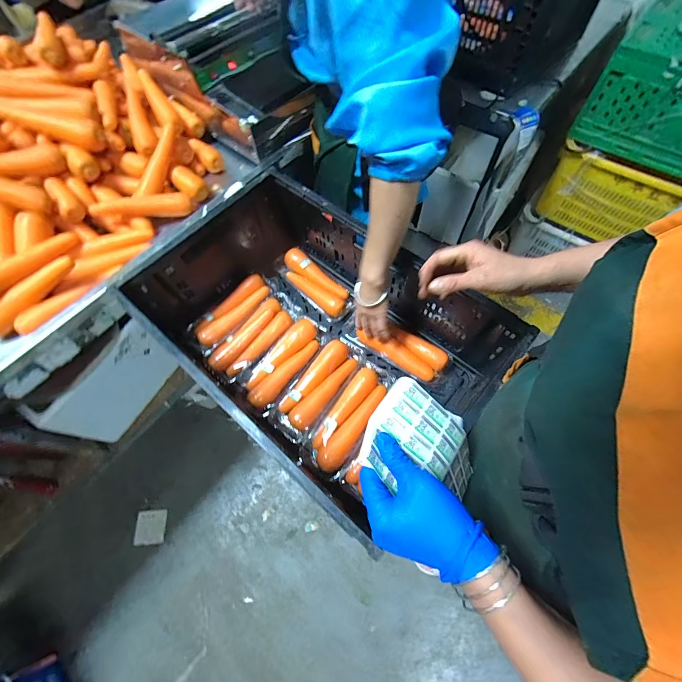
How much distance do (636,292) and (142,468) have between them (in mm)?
1429

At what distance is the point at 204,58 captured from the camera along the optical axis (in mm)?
665

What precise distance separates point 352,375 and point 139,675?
3.630 ft

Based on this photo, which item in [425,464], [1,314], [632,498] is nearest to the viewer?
[632,498]

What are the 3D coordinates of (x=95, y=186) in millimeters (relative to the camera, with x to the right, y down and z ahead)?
(-513, -323, 666)

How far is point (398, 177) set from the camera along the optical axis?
0.42 m

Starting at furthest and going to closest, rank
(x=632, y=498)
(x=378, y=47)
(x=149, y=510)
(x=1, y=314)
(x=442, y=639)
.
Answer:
(x=149, y=510)
(x=442, y=639)
(x=1, y=314)
(x=378, y=47)
(x=632, y=498)

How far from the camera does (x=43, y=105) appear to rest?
2.032ft

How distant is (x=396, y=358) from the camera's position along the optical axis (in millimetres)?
670

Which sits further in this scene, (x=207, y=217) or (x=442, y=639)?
(x=442, y=639)

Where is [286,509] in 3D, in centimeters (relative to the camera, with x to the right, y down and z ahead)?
(-19.3, 59.3, 112.2)

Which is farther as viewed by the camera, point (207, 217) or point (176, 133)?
point (176, 133)

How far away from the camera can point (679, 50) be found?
2.617ft

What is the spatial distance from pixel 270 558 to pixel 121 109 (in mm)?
1308

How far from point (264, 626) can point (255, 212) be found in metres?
1.18

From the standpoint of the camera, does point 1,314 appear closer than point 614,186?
Yes

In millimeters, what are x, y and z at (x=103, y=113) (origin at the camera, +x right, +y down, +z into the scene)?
(-492, -471, 661)

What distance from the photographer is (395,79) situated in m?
0.36

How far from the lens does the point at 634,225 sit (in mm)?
1071

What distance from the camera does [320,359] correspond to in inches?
26.24

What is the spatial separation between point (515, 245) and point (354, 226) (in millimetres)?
1184

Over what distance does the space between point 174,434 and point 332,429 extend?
95.7cm

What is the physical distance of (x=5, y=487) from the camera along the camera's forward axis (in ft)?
2.46
